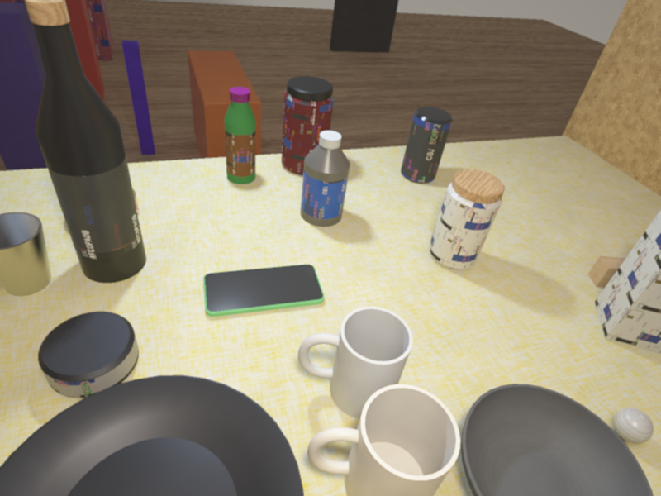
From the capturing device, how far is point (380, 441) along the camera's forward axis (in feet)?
1.364

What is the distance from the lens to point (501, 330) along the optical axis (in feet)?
1.807

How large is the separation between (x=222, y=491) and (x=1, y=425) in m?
0.211

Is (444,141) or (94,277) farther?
(444,141)

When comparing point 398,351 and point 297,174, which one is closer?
point 398,351

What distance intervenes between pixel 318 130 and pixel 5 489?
0.591m

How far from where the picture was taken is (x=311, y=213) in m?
0.663

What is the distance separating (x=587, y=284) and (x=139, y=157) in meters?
1.827

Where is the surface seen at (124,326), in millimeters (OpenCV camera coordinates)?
(-210, 80, 448)

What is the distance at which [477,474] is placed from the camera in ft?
1.299

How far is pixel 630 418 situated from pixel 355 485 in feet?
0.954

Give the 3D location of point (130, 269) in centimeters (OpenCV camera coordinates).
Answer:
(-24.6, 2.7, 54.2)

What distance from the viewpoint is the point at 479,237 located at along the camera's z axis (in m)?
0.591

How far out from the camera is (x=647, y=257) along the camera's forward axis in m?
0.512

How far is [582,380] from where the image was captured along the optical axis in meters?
0.505

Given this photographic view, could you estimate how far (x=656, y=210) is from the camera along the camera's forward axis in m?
0.831

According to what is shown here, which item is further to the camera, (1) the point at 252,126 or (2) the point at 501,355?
(1) the point at 252,126

